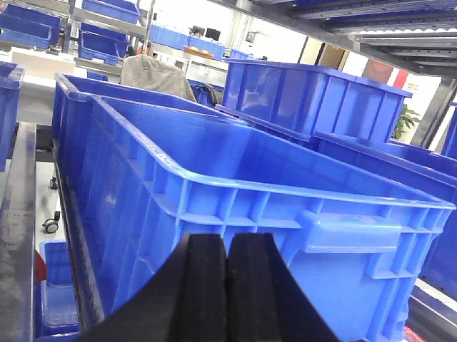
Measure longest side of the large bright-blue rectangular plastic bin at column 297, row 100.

Looks like 0.52 meters.

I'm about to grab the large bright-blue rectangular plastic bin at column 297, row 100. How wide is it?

About 0.16 meters.

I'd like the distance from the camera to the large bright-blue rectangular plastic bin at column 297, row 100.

Roughly 0.85 meters from the viewpoint.

